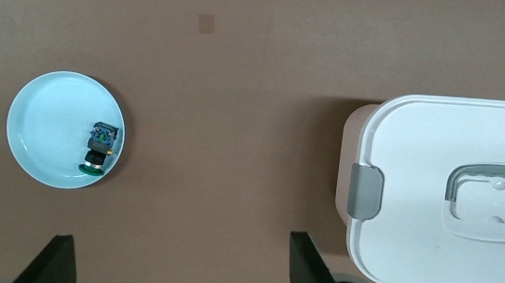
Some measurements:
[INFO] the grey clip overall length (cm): 6.7
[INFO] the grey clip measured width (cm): 3.8
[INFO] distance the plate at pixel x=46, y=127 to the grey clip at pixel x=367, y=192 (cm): 47.8
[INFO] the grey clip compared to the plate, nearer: grey clip
